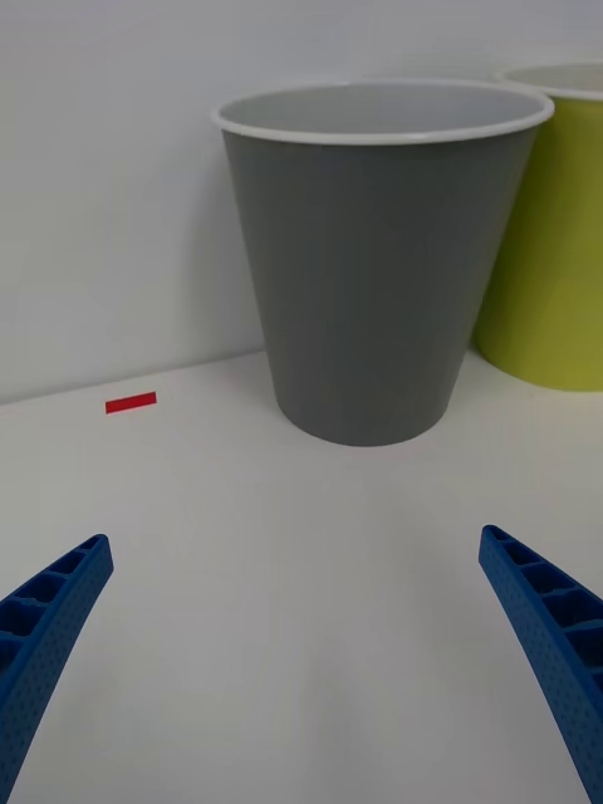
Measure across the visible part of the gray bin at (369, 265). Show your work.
Physical span ≈ 27.7 cm
Edges: (378, 82), (437, 421)
Span in pixels = √((437 − 378)² + (421 − 82)²) = 344 px
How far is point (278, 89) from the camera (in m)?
0.38
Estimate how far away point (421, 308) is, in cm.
31.5
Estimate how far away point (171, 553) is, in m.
0.33
